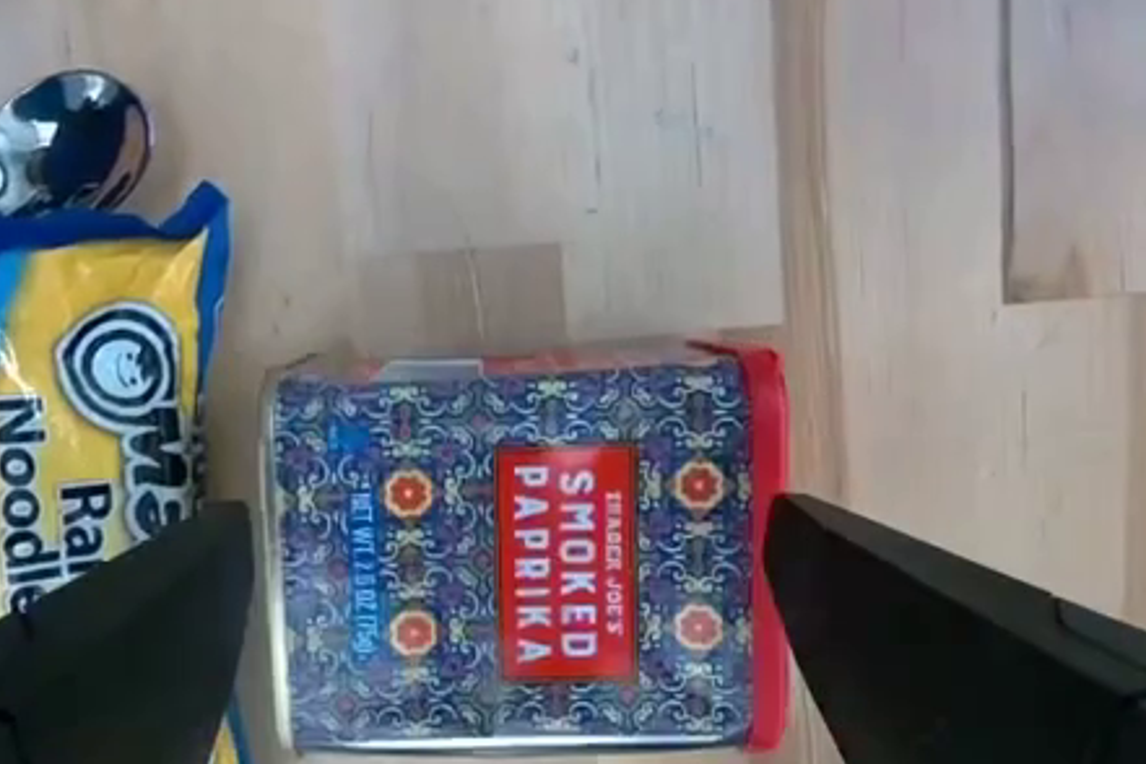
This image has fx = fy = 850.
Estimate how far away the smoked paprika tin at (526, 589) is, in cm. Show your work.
True size ≈ 5.8 cm
Endpoints: (522, 360), (530, 750)
Size in the image = √((530 - 522)² + (750 - 360)²) = 390 px
Depth = focal length · true size / size in the image = 850 · 5.8 / 390 = 12.6 cm
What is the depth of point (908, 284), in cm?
16.8
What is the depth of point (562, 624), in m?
0.124
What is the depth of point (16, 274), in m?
0.145
